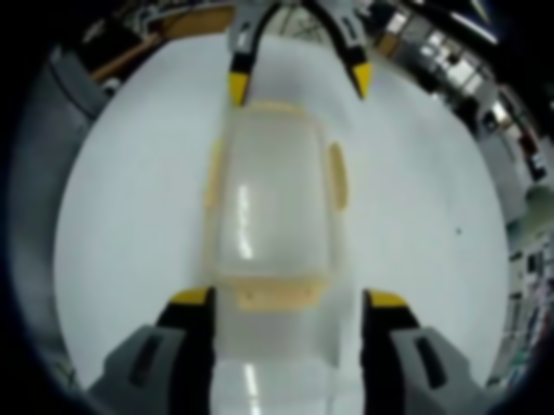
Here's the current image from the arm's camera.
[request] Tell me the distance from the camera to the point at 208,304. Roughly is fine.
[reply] Looks like 83 mm.
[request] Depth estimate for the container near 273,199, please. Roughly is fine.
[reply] It's about 150 mm away.
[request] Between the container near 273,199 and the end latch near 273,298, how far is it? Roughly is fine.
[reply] I get 78 mm.
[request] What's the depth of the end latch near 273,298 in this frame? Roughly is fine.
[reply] Looks like 124 mm.
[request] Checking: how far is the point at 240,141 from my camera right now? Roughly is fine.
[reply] Estimated at 164 mm.
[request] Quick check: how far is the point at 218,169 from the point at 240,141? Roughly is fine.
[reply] Around 37 mm, point to point.
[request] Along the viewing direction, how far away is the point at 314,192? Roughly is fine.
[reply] About 159 mm.
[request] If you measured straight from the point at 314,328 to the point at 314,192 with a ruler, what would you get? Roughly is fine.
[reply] 114 mm
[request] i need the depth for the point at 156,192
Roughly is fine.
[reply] It's roughly 132 mm from the lens.
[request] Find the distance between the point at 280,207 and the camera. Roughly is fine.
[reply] Looks like 148 mm.
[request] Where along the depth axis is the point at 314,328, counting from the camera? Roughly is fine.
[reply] Somewhere near 121 mm.
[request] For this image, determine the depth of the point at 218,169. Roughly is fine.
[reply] Approximately 150 mm.
